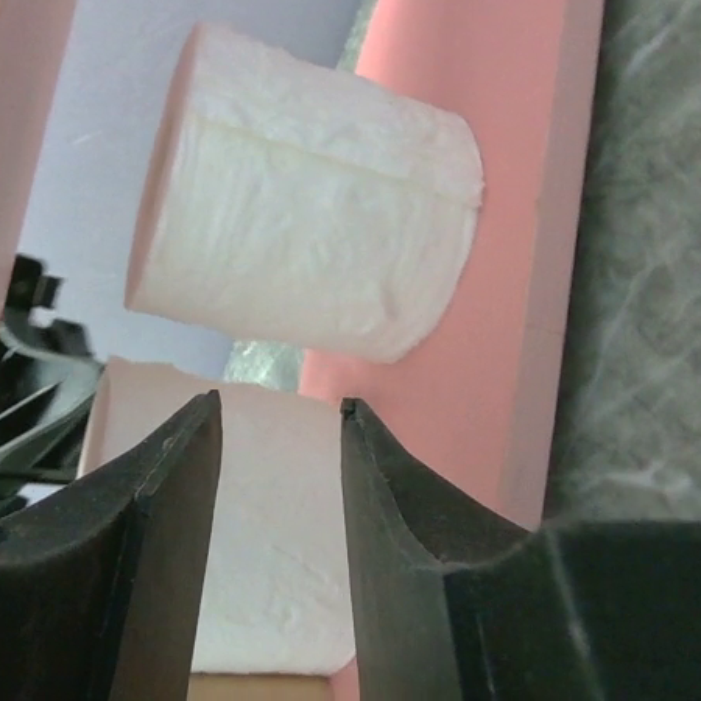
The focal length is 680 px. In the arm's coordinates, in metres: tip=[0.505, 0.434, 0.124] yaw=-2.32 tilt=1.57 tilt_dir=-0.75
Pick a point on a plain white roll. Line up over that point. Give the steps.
Plain white roll: at (307, 217)
Going straight down, the gripper lands at: (635, 490)
Offset right in the picture ≈ -0.011 m
Offset up in the picture ≈ 0.079 m
Picture right, in the arm's axes = (cos(yaw), sin(yaw)) = (cos(-2.32), sin(-2.32)) = (-0.681, -0.732)
Picture up, in the arm's axes = (-sin(yaw), cos(yaw)) = (0.732, -0.681)
Move = offset right * picture right + offset up * picture up = -0.011 * (-0.681, -0.732) + 0.079 * (0.732, -0.681) = (0.065, -0.046) m
New position = tip + move = (0.505, 0.434) + (0.065, -0.046) = (0.570, 0.388) m
Distance to move = sqrt(0.065^2 + (-0.046)^2) = 0.080 m
Lined up to begin with (within 0.02 m)? 0.080 >= 0.02, so no
